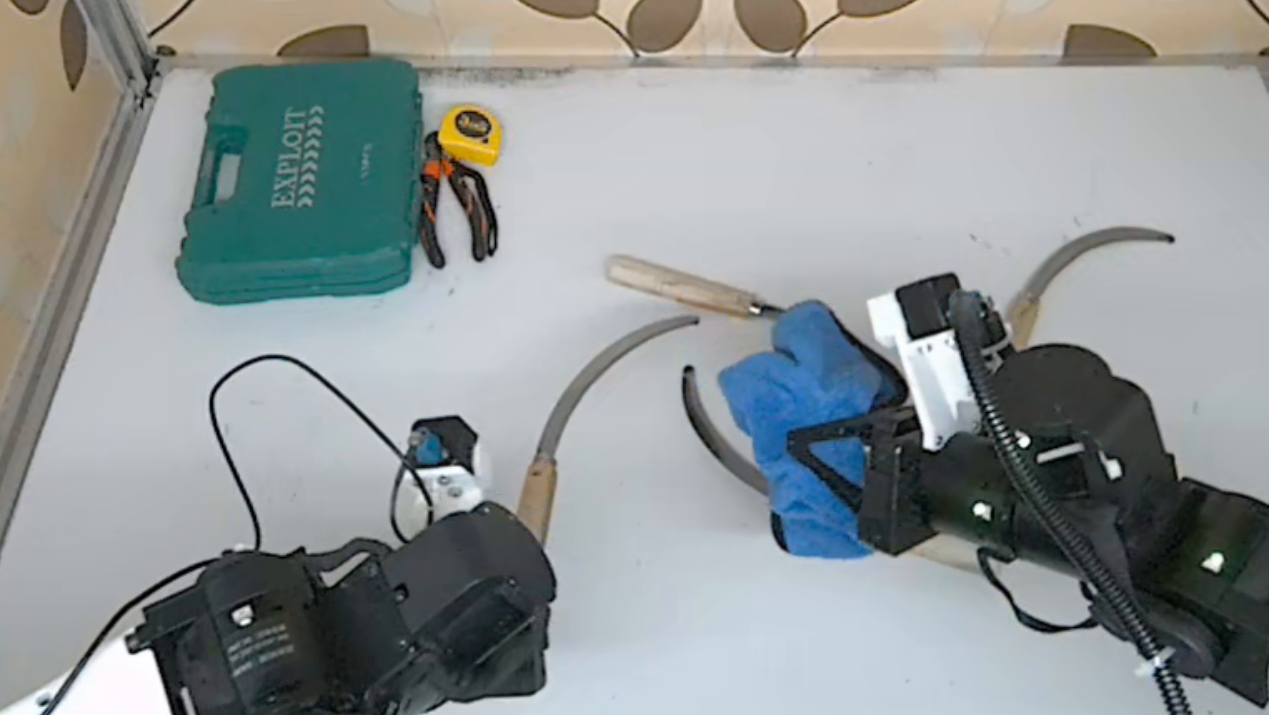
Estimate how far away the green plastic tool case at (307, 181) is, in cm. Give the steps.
Physical span: about 21.2 cm
Edges: (192, 181), (422, 181)
Span in the image = 422 - 192 = 230 px
Focal length: about 1230 px
Depth = focal length * physical span / span in the image = 1230 * 21.2 / 230 = 113.4 cm
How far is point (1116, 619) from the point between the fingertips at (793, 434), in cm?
23.8
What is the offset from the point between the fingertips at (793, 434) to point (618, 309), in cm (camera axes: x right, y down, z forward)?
-11.3, -4.8, 29.3
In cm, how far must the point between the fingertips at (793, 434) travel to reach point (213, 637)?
37.0
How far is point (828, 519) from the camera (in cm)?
72.5
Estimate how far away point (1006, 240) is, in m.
1.093
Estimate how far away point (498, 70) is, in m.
1.233
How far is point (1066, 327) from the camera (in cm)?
104.4
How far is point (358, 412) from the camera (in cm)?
65.3
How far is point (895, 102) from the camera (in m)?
1.218
